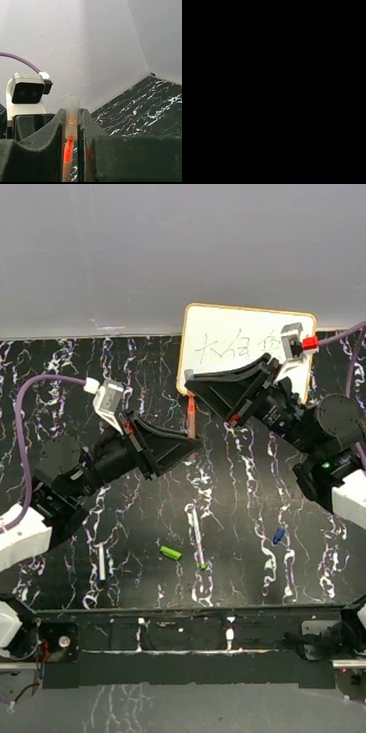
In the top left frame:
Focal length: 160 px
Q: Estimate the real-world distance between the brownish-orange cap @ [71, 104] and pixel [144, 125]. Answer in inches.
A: 20.7 in
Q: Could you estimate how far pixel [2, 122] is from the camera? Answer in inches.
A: 10.2 in
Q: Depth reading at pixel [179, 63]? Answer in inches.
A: 27.9 in
